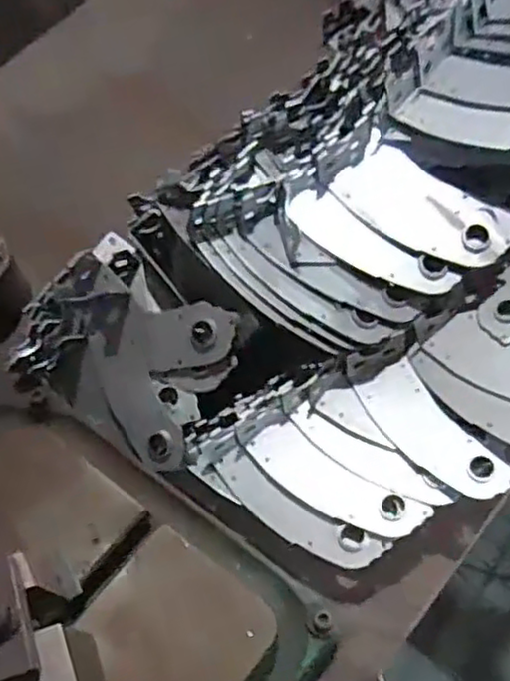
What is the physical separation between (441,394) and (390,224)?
6.48 inches

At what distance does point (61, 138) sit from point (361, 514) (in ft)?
1.860

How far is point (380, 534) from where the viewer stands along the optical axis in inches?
22.48

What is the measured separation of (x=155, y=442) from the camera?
65.3 centimetres

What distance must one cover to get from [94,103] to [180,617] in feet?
1.985

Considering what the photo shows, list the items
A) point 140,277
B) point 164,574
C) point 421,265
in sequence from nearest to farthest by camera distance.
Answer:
point 164,574, point 421,265, point 140,277

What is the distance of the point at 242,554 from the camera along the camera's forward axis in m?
0.589

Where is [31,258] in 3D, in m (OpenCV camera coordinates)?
(-0.256, -0.084, 0.871)

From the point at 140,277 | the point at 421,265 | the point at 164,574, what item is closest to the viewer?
the point at 164,574

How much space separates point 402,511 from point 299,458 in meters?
0.108

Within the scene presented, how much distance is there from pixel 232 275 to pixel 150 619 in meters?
0.306

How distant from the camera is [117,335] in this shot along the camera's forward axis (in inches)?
26.63

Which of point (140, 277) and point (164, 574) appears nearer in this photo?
point (164, 574)

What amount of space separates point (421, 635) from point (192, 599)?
0.802 metres

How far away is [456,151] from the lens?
64.0 centimetres

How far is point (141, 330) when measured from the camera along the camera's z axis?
0.654 metres

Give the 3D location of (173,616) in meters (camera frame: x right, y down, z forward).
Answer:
(-0.065, 0.227, 0.537)

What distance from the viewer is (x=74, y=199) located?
2.907 ft

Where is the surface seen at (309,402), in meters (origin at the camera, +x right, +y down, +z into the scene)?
(0.053, 0.062, 0.640)

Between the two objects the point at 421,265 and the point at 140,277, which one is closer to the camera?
the point at 421,265

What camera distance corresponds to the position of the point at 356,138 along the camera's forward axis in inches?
25.79

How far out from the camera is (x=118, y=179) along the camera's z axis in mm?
902
